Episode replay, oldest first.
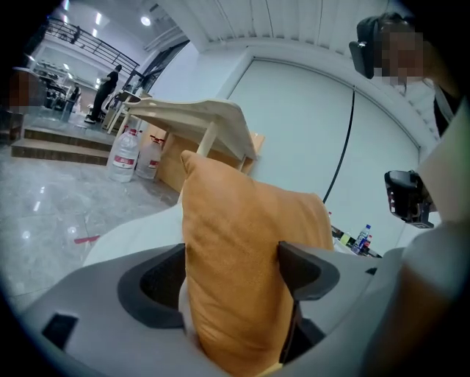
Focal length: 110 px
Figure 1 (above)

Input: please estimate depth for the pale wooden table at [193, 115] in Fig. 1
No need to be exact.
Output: 48 centimetres
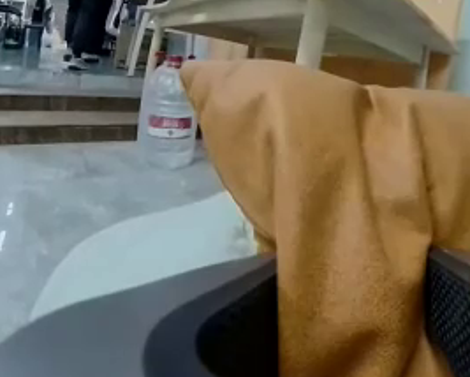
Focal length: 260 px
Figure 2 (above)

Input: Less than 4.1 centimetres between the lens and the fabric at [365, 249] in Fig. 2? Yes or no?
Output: no
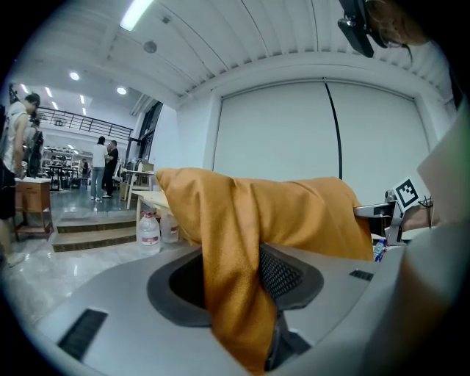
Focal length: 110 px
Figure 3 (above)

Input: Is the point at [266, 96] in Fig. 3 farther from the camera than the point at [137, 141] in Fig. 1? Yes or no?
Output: yes
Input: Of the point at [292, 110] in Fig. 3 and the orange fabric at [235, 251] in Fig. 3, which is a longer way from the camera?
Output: the point at [292, 110] in Fig. 3
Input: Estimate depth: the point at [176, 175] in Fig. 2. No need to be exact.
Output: 132 centimetres
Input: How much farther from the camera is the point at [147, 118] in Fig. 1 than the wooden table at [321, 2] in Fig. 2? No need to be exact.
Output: 33 centimetres
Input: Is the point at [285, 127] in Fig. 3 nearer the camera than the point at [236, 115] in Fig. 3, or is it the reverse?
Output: the point at [285, 127] in Fig. 3
